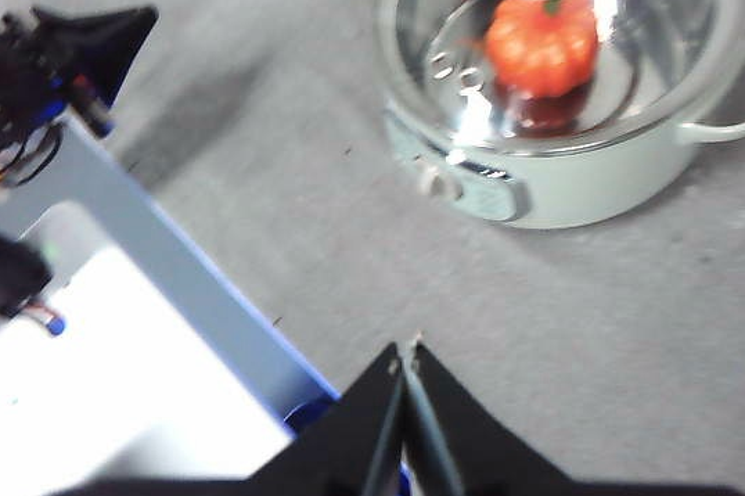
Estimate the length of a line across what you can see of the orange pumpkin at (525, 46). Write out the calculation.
Actual size ≈ 7.6 cm
Opposite edges: (486, 50), (597, 41)
Size in pixels = sqrt((597 - 486)^2 + (50 - 41)^2) = 111 px
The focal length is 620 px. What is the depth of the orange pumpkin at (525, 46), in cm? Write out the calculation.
Depth = focal length * actual size / size in pixels = 620 * 7.6 / 111 = 42.5 cm
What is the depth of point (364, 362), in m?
0.482
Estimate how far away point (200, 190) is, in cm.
57.0
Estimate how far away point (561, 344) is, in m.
0.455
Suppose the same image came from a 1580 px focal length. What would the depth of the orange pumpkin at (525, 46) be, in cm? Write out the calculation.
Depth = focal length * actual size / size in pixels = 1580 * 7.6 / 111 = 108.2 cm
